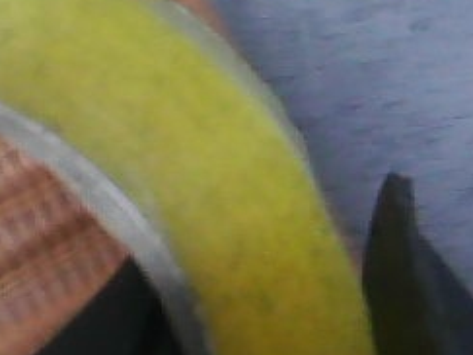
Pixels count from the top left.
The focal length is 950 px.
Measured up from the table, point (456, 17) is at 0 centimeters.
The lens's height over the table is 28 centimeters.
